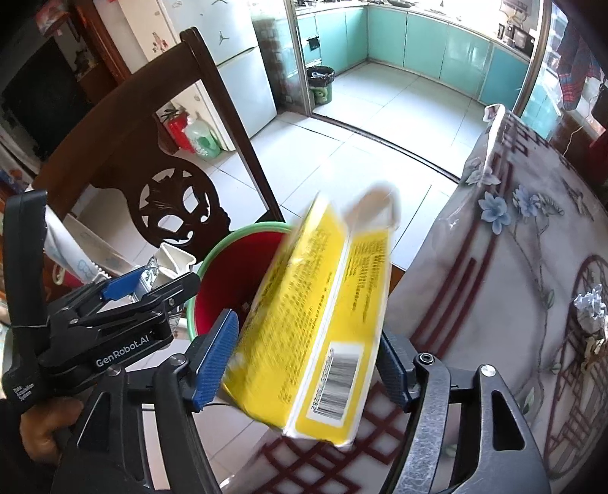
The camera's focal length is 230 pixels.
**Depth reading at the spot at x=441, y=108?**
about 1430 mm

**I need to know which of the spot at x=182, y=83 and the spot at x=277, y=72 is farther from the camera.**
the spot at x=277, y=72

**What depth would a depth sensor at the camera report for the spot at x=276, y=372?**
about 92 mm

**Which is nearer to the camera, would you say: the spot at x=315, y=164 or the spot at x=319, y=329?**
the spot at x=319, y=329

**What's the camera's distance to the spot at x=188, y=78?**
about 270 mm

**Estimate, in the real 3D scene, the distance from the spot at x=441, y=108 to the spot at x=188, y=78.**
about 2017 mm

